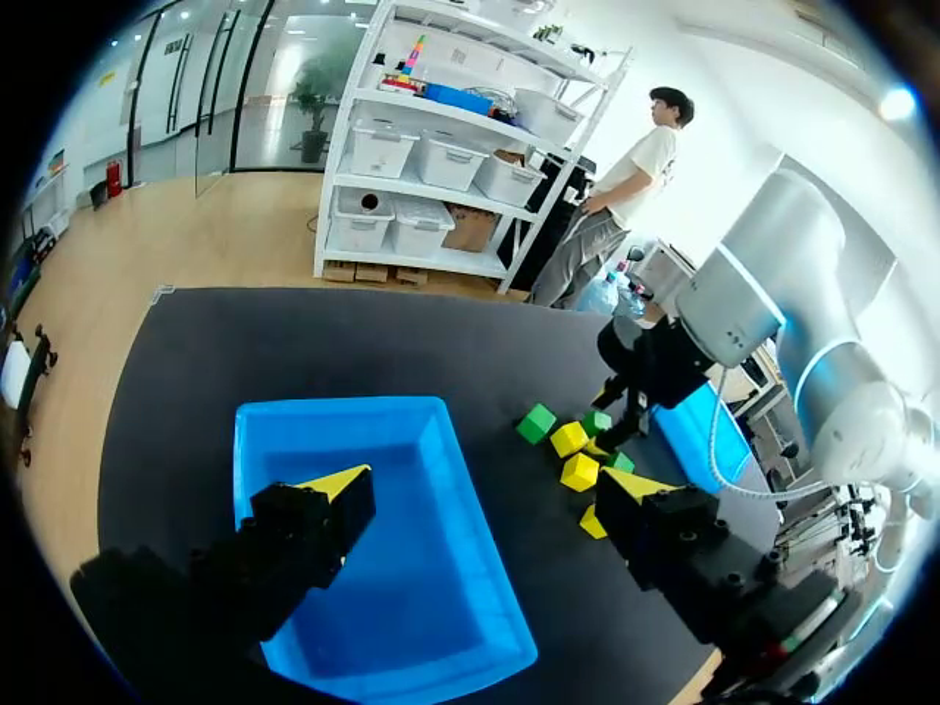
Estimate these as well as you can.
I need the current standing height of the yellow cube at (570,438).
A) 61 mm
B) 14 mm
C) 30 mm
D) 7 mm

C)

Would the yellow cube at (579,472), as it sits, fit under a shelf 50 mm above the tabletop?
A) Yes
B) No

A)

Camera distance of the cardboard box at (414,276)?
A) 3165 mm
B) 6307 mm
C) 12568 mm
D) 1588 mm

D)

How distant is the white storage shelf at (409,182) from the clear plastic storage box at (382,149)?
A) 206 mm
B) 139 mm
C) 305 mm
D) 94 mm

A)

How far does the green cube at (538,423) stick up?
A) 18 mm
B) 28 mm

B)

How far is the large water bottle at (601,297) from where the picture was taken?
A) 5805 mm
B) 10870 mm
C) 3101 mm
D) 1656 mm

D)

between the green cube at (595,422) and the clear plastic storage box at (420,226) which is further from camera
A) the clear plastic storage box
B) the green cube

A)

